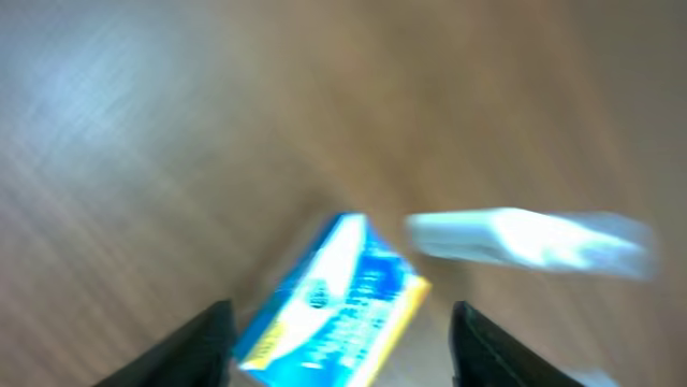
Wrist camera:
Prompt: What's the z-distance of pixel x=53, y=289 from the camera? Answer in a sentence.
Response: I'd estimate 6.6 in.

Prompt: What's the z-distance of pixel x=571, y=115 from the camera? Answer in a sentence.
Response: I'd estimate 16.6 in.

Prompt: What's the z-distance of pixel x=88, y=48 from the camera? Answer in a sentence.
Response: I'd estimate 7.2 in.

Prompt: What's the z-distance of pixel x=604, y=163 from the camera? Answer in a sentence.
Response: I'd estimate 17.9 in.

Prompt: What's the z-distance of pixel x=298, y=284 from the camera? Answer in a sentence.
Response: I'd estimate 8.1 in.

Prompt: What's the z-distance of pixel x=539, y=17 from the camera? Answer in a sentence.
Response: I'd estimate 15.7 in.

